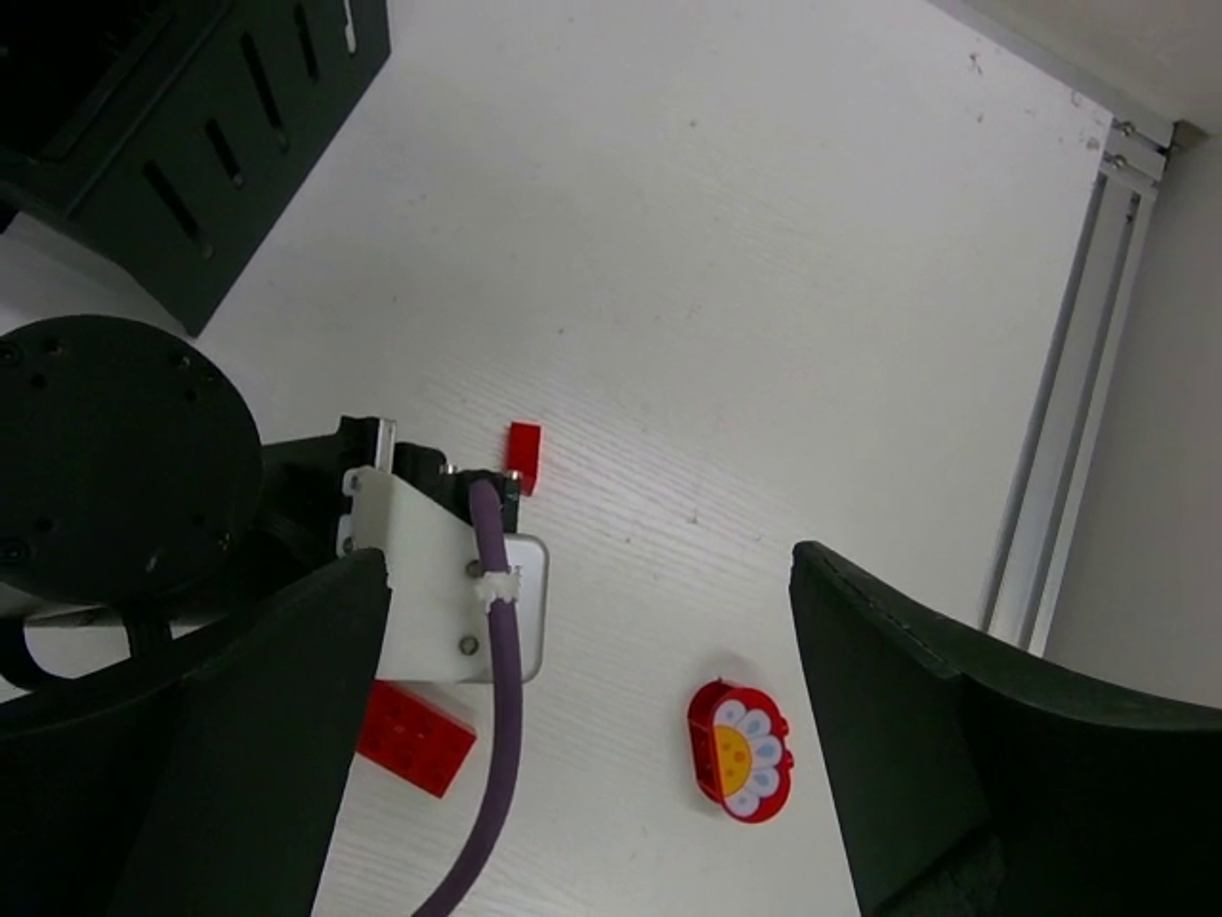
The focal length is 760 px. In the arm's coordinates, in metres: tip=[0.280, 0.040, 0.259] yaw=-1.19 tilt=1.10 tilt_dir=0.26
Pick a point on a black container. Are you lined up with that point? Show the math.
Black container: at (167, 123)
Spot straight below the gripper: (550, 578)
Gap right in the picture ≈ -0.128 m
Gap up in the picture ≈ 0.160 m
Picture right, in the arm's axes = (cos(yaw), sin(yaw)) = (cos(-1.19), sin(-1.19)) = (0.372, -0.928)
Picture up, in the arm's axes = (-sin(yaw), cos(yaw)) = (0.928, 0.372)
Move = gap right * picture right + gap up * picture up = -0.128 * (0.372, -0.928) + 0.160 * (0.928, 0.372) = (0.101, 0.178) m
Target = tip + move = (0.280, 0.040) + (0.101, 0.178) = (0.381, 0.218) m
Length of the move = sqrt(0.101^2 + 0.178^2) = 0.205 m
Lined up (within 0.02 m)? 0.205 >= 0.02, so no
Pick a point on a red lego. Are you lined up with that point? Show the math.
Red lego: at (409, 736)
Spot straight below the gripper: (550, 578)
Gap right in the picture ≈ -0.040 m
Gap up in the picture ≈ -0.060 m
Picture right, in the arm's axes = (cos(yaw), sin(yaw)) = (cos(-1.19), sin(-1.19)) = (0.372, -0.928)
Picture up, in the arm's axes = (-sin(yaw), cos(yaw)) = (0.928, 0.372)
Move = gap right * picture right + gap up * picture up = -0.040 * (0.372, -0.928) + (-0.060) * (0.928, 0.372) = (-0.071, 0.015) m
Target = tip + move = (0.280, 0.040) + (-0.071, 0.015) = (0.209, 0.055) m
Length of the move = sqrt((-0.071)^2 + 0.015^2) = 0.073 m
Lined up (within 0.02 m)? 0.073 >= 0.02, so no
